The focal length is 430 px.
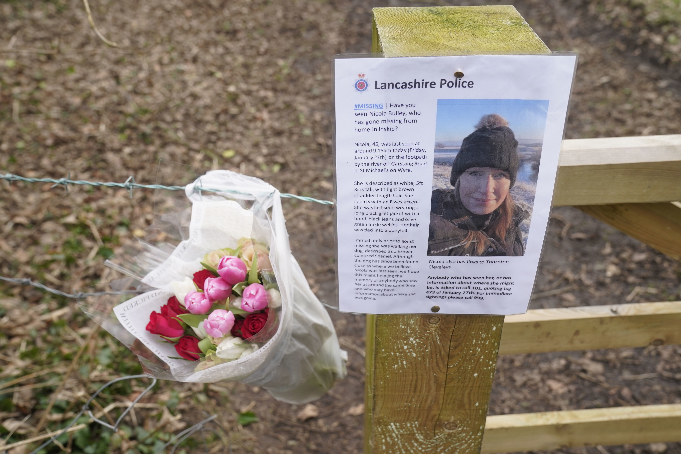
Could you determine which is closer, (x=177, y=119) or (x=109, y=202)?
(x=109, y=202)

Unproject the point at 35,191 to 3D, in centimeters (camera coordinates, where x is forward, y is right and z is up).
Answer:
(334, -237, 28)

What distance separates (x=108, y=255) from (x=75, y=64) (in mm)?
2675

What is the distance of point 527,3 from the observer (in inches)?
208

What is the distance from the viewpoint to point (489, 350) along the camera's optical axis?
873 millimetres

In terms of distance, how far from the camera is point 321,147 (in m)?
3.90

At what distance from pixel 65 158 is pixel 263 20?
2955 millimetres

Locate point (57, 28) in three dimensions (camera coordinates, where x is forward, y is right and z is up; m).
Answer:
(4.91, -3.24, 2.27)

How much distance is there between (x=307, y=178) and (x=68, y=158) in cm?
201

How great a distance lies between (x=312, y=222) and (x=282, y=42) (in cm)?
274

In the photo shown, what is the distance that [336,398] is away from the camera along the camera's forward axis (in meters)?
2.44

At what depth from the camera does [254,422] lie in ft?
7.58

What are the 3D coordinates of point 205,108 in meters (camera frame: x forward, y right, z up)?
(4.20, -1.32, 1.16)

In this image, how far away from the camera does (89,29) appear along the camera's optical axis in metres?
4.97

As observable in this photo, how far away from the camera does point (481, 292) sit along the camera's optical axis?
807 mm

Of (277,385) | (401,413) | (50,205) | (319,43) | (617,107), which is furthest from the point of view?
(319,43)

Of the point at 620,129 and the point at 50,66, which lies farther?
the point at 50,66

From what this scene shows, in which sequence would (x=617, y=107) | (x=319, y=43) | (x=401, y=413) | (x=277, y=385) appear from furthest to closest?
(x=319, y=43)
(x=617, y=107)
(x=277, y=385)
(x=401, y=413)

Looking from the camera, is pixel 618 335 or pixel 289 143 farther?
pixel 289 143

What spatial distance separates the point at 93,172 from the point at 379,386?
343cm

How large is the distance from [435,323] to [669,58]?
15.4 feet

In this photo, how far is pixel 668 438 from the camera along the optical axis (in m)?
1.51

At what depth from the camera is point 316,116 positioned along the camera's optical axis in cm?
417
